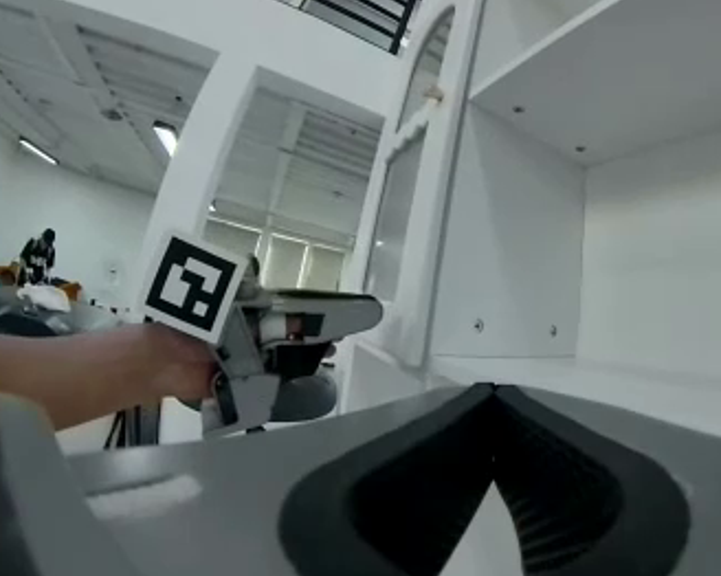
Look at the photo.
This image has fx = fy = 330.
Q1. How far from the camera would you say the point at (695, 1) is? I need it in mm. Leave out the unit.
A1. 103

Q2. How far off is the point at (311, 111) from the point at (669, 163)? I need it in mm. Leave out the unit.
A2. 2175

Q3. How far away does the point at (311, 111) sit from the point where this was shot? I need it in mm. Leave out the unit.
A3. 2070

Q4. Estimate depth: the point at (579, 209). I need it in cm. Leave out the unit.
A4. 40.4

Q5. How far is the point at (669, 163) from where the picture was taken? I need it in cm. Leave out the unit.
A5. 27.2

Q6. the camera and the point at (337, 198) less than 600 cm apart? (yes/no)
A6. yes

